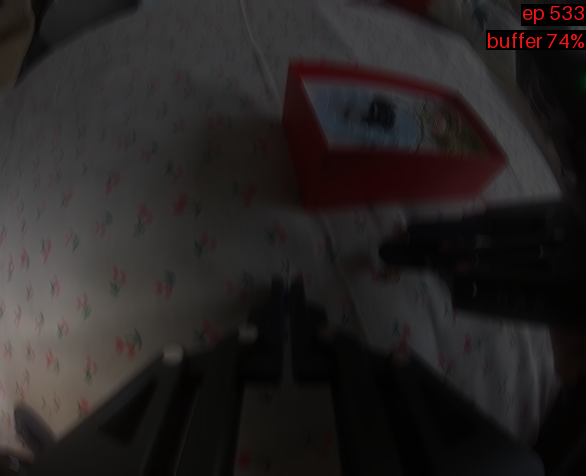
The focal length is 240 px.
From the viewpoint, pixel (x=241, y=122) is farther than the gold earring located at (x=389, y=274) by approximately 2.4 centimeters.
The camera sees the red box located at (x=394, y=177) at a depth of 13.0 centimeters.
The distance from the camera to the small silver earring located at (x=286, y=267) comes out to 12.9 centimeters.
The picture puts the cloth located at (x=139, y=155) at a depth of 14.1 centimeters.
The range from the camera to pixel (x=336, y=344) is 7.2 centimeters.
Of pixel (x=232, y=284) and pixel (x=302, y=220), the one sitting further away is pixel (x=302, y=220).
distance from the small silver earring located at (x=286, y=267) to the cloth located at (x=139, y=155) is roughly 13.1 centimeters
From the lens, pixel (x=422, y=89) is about 16.3 centimeters away.
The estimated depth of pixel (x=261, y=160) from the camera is 15.4 centimeters.
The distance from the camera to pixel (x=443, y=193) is 16.3 centimeters.
